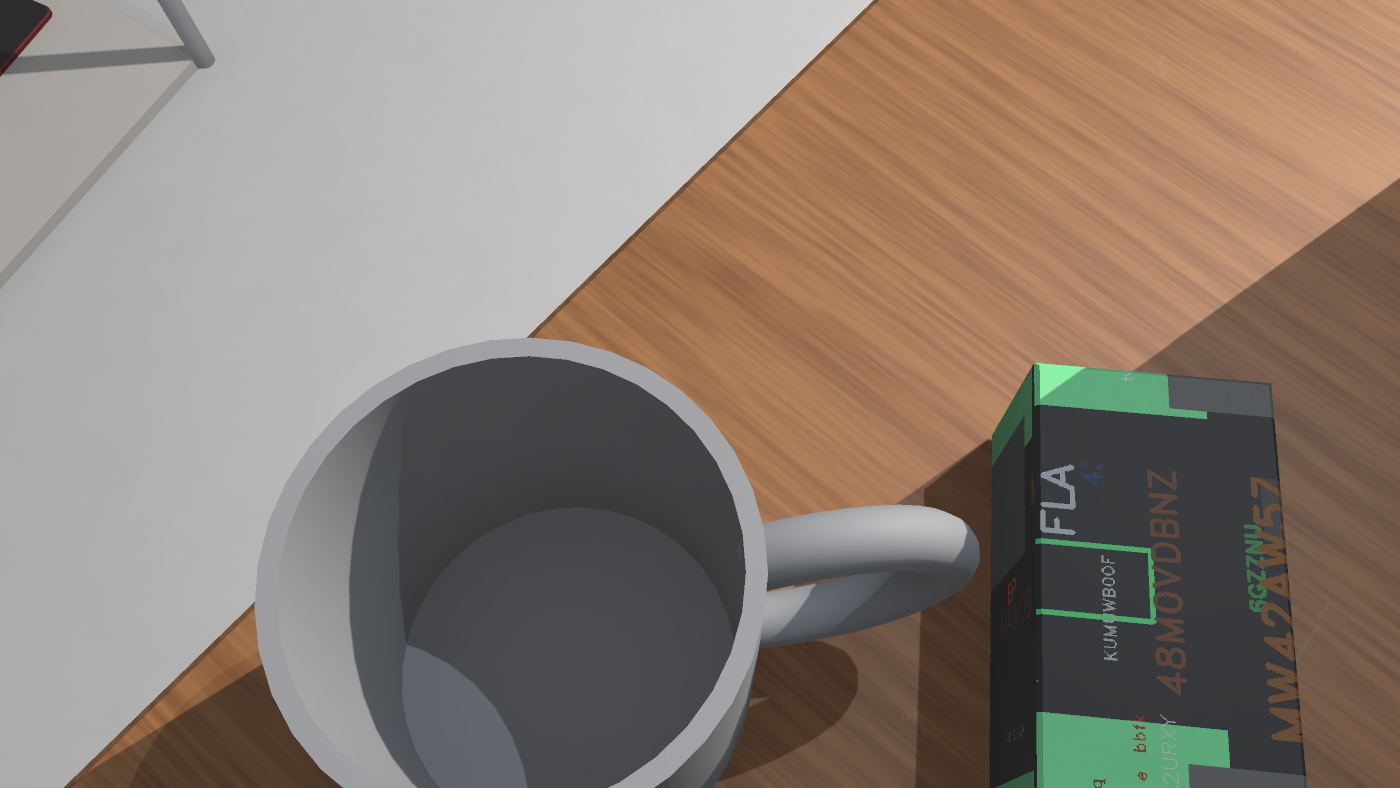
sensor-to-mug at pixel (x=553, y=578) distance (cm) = 24.0
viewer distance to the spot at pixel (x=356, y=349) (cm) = 125.6
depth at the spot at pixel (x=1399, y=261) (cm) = 27.0
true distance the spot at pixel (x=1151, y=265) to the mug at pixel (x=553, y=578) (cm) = 14.7
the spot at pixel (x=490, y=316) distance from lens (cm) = 126.9
